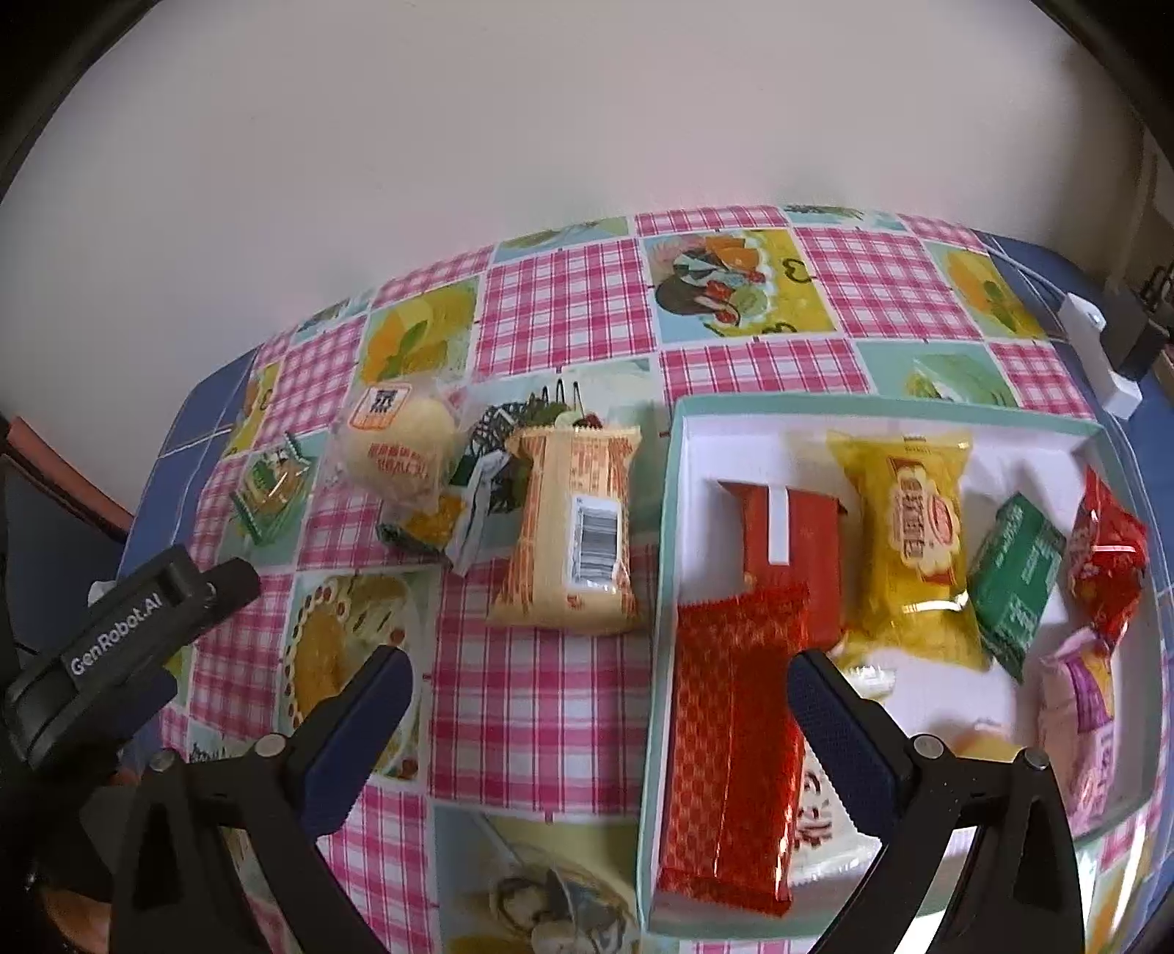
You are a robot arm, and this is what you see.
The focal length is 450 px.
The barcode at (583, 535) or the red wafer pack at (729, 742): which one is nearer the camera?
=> Should be the red wafer pack.
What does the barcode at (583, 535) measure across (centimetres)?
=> I'd estimate 2.1 centimetres.
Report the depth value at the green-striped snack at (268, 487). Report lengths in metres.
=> 0.270 metres from the camera.
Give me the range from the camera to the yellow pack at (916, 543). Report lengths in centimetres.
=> 13.3 centimetres.
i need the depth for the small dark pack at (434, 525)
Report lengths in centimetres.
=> About 21.2 centimetres from the camera.
